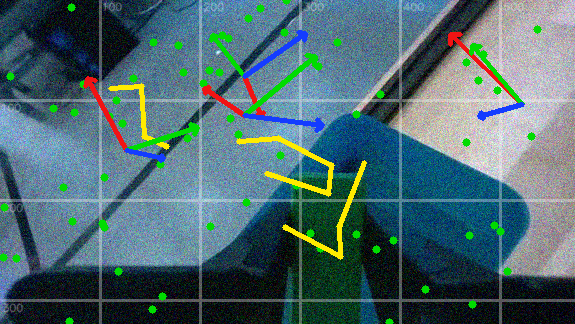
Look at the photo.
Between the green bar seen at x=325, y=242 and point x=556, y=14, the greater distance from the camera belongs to point x=556, y=14.
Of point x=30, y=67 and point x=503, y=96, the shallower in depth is point x=503, y=96.
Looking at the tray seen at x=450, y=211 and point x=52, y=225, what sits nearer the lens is the tray seen at x=450, y=211.
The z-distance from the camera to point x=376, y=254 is 3.3 in.
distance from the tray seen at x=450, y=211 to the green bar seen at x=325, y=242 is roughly 6.3 in
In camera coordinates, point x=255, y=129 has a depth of 56.4 in.
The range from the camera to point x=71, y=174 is 72.0 in.
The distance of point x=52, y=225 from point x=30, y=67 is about 60.2 in.
